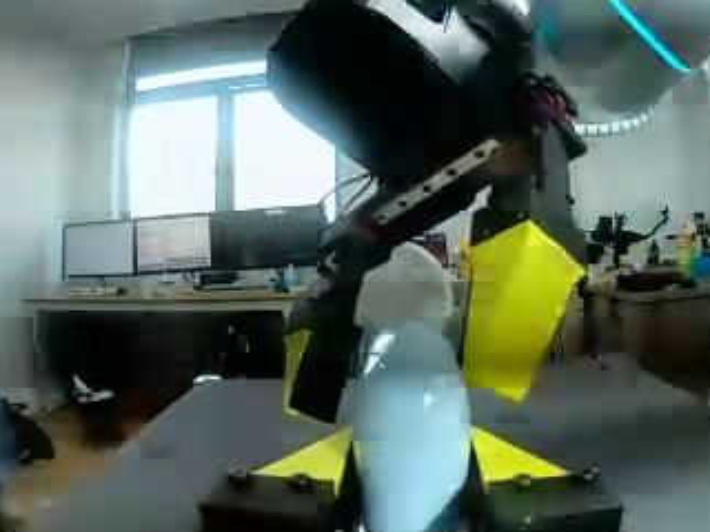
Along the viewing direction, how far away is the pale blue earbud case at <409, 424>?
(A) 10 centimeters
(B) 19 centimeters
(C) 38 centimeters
(A) 10 centimeters
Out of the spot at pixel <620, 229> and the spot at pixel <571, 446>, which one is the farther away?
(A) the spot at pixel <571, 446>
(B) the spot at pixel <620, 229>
(B) the spot at pixel <620, 229>
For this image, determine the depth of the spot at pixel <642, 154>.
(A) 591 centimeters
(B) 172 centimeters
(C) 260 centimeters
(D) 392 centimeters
(C) 260 centimeters
